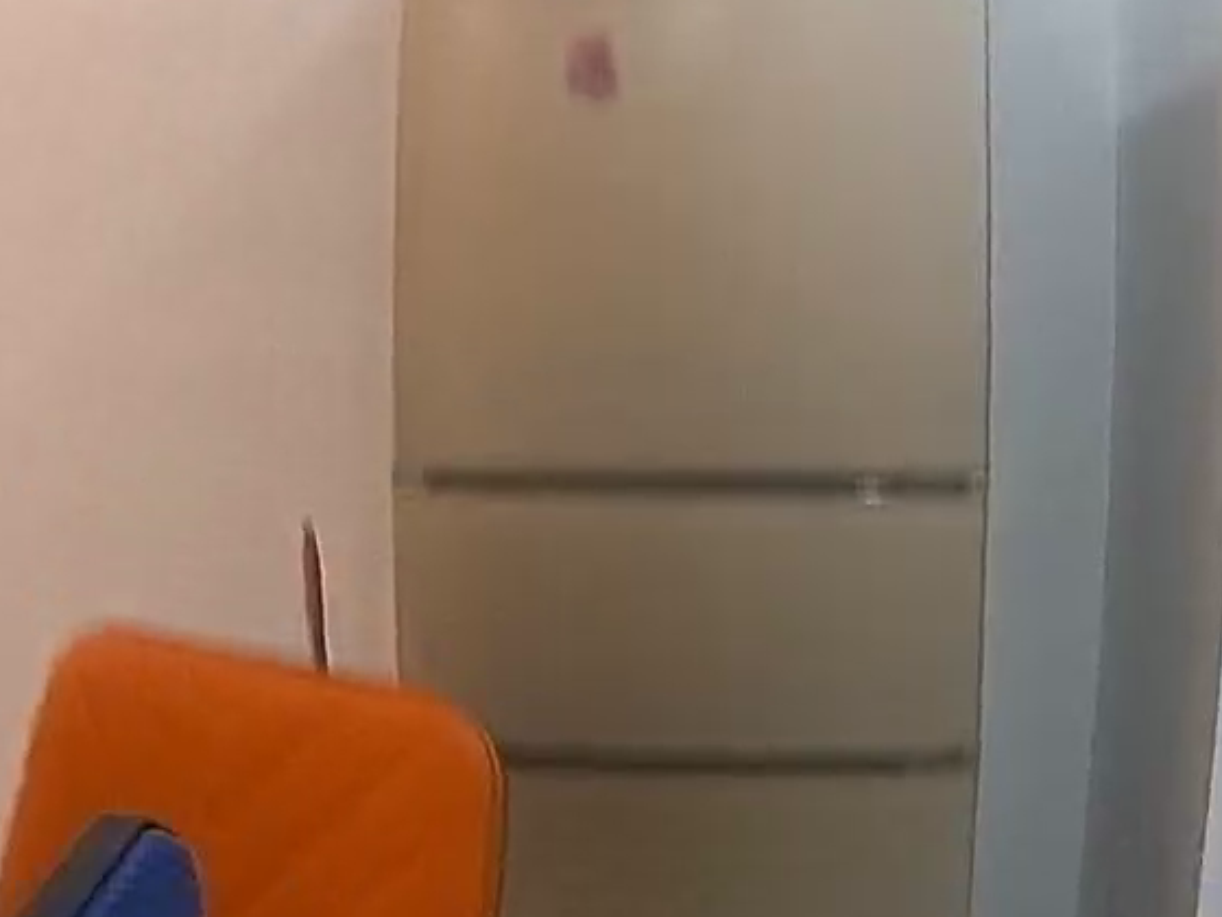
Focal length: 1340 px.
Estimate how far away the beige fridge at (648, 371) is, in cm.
116.0
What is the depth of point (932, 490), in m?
1.145
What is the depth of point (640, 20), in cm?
112.4
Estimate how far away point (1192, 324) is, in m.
1.364
